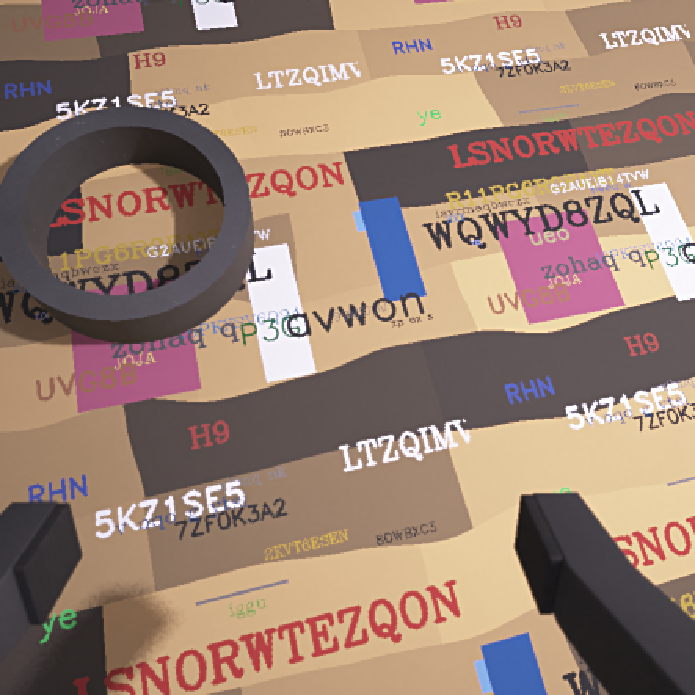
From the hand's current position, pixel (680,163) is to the right.
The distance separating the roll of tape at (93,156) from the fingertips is 0.200 meters.
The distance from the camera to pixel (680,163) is 0.286 meters.
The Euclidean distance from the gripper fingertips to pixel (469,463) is 0.124 meters.
